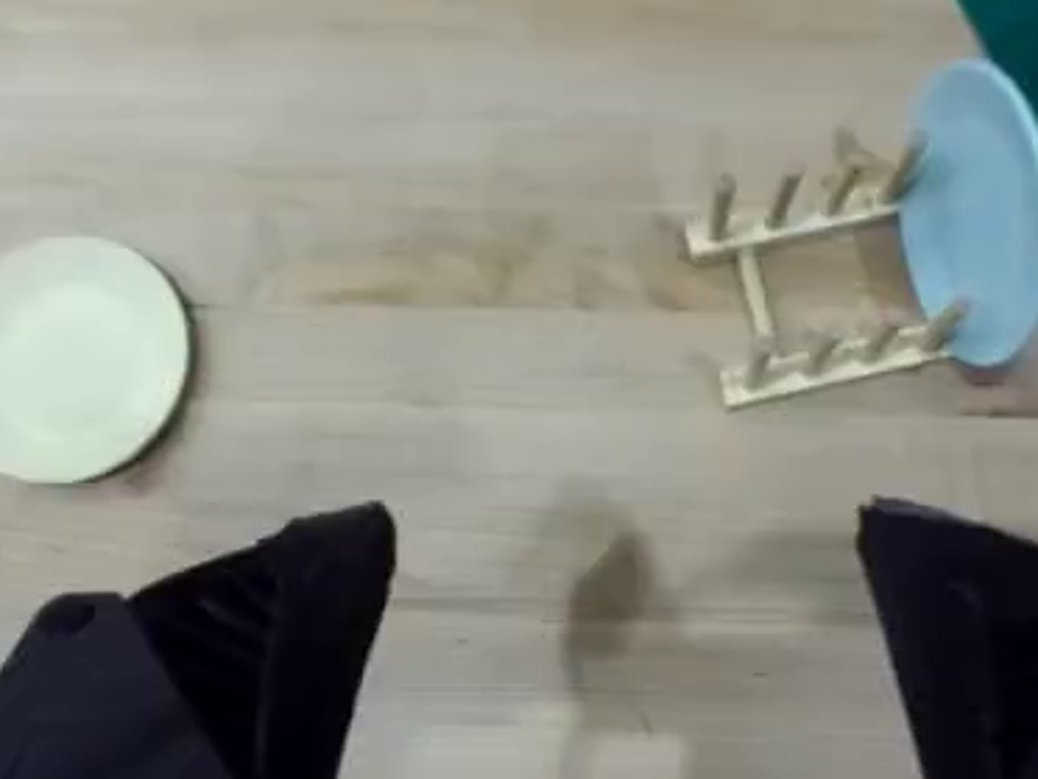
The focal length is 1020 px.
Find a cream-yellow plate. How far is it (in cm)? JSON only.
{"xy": [65, 358], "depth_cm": 46.3}
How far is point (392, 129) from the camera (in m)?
0.478
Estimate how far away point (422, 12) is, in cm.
48.7
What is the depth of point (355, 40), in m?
0.487
